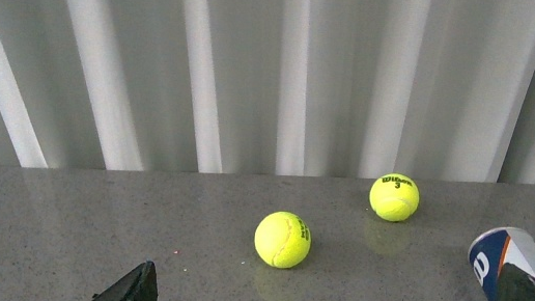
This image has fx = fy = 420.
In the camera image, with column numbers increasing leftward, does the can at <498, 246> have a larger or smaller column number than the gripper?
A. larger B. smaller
B

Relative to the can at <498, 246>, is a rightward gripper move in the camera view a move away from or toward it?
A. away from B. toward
B

